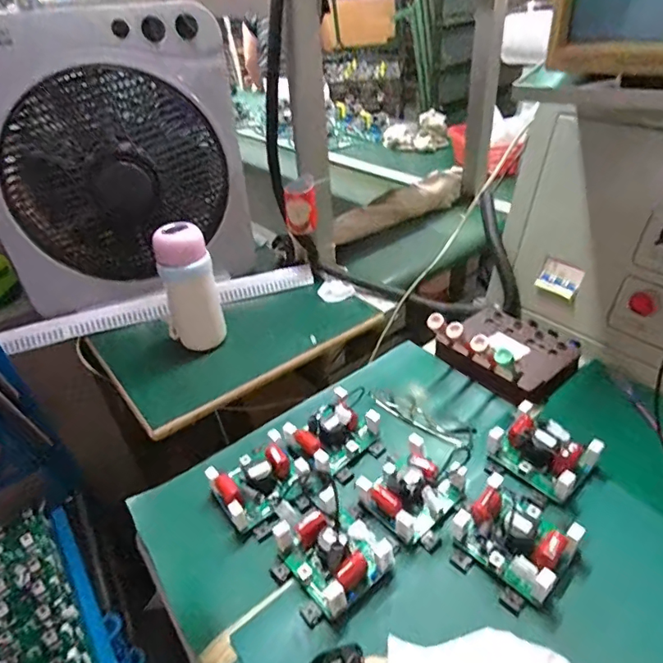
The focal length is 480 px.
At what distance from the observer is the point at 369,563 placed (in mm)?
403

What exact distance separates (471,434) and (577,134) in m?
0.375

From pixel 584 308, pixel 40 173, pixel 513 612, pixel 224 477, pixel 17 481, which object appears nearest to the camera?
pixel 513 612

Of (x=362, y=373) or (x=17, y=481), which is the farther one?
(x=17, y=481)

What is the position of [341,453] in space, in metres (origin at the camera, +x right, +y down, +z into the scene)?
(0.011, 0.129, 0.511)

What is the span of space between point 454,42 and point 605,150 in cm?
127.0

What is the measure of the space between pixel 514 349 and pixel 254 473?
1.147ft

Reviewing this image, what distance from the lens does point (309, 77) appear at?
2.340 feet

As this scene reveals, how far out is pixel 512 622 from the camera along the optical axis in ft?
1.235

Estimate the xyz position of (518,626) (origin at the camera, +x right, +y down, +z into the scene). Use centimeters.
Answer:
(14.5, 22.8, 37.3)

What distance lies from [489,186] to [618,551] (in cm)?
51.5

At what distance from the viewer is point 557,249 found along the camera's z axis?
0.623 m

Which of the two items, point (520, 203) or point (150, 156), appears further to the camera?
point (150, 156)

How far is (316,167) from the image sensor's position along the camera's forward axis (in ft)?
2.619

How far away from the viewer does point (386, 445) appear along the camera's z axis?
20.72 inches

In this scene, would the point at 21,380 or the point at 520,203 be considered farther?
the point at 21,380

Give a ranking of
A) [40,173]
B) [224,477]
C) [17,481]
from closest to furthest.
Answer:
[224,477] < [40,173] < [17,481]

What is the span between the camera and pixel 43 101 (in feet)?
2.144

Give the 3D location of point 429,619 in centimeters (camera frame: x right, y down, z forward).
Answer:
(7.9, 23.1, 38.7)

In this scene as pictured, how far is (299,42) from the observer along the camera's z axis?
69.3 centimetres

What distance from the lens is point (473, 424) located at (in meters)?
0.541

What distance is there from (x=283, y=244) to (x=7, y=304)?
519mm

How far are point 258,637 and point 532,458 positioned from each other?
0.295 m
